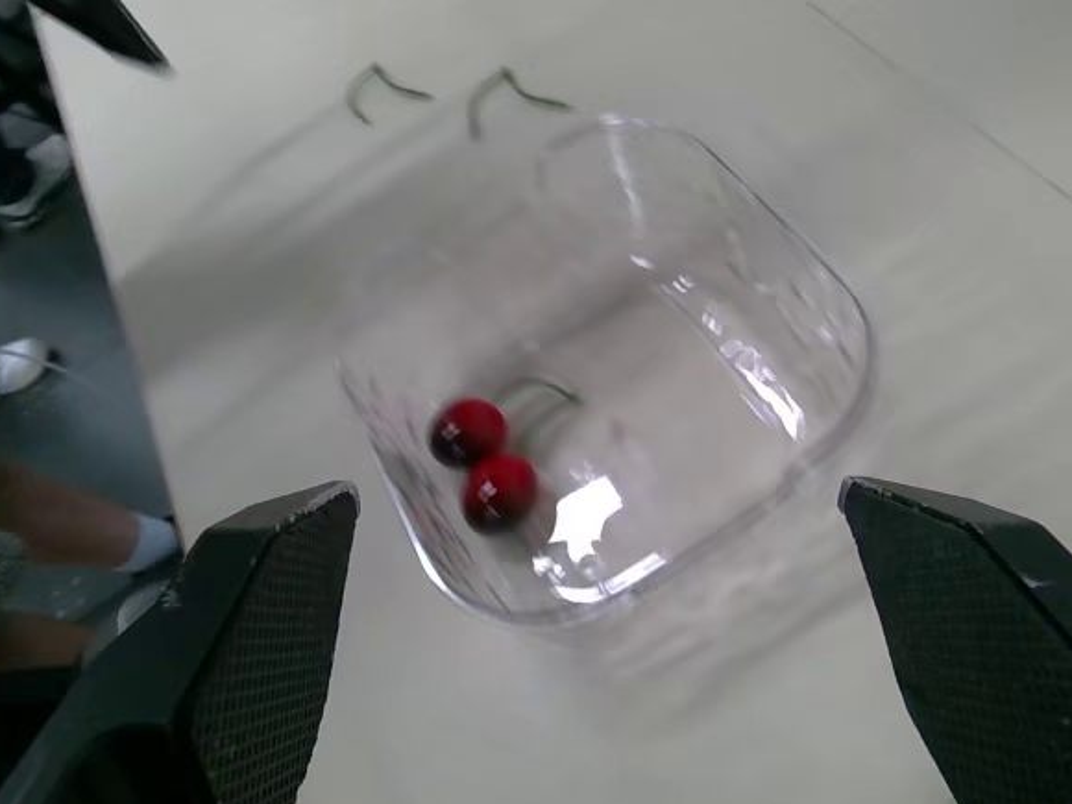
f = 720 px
> Measure the width of the red cherry seen at x=499, y=485 from the image. Measure in millimeters. Use a full sentence.
Edge to edge, the red cherry seen at x=499, y=485 spans 26mm.
